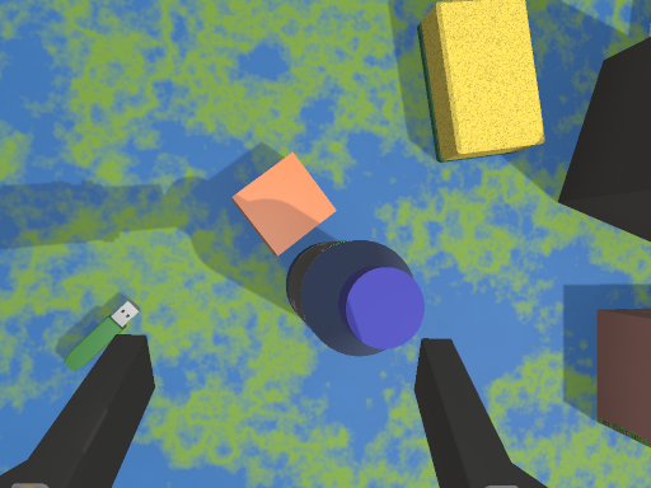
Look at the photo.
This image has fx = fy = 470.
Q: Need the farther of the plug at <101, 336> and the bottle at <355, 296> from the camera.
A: plug
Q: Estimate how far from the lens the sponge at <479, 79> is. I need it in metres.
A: 0.266
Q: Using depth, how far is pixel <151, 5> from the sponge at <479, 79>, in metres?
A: 0.188
